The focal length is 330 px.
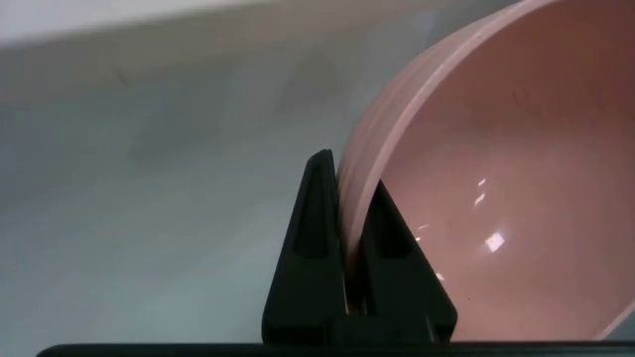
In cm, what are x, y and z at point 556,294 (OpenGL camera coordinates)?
(11.5, -5.3, -15.7)

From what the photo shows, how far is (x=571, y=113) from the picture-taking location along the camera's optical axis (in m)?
0.14

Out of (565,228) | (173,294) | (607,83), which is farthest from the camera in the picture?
(173,294)

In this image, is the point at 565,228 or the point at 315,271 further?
the point at 565,228

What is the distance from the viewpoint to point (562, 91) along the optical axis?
132 mm

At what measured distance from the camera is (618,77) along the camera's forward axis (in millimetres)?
122

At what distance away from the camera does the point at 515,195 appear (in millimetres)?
163

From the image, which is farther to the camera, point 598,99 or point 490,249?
point 490,249

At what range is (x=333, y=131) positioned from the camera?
8.52 inches

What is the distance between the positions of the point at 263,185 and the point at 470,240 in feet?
0.40

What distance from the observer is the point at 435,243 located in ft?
0.53

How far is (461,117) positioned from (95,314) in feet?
0.75

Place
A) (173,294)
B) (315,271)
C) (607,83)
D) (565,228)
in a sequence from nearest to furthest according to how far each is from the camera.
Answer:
(315,271) < (607,83) < (565,228) < (173,294)

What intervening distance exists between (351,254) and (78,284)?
16.5 centimetres

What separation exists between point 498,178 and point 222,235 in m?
0.16

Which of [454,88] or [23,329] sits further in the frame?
[23,329]

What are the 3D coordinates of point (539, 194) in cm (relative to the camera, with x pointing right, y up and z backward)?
(10.9, -0.5, -16.1)

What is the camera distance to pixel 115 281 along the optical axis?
7.22 inches

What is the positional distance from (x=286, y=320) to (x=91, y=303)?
0.588 feet

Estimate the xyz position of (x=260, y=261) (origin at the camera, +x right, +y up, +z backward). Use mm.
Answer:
(-47, -63, -266)

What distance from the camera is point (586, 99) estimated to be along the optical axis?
131mm

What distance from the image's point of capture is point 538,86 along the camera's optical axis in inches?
5.18

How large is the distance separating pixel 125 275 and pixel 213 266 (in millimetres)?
59
